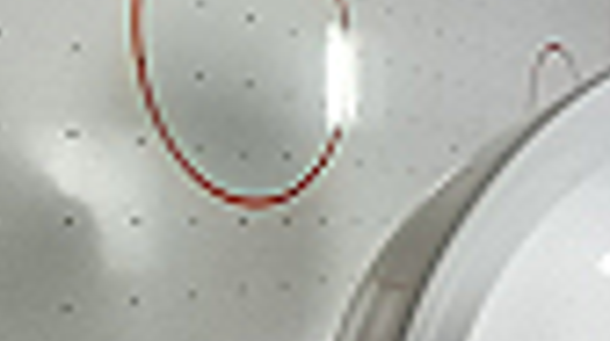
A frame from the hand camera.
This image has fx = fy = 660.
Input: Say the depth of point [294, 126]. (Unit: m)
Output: About 0.264 meters.
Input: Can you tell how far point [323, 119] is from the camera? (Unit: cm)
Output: About 28.0 centimeters.
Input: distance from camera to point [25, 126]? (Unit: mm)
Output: About 169 millimeters.
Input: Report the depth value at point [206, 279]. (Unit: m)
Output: About 0.225 meters.
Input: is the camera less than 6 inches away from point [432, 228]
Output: Yes.
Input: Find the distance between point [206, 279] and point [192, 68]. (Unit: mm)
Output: About 72 millimeters.
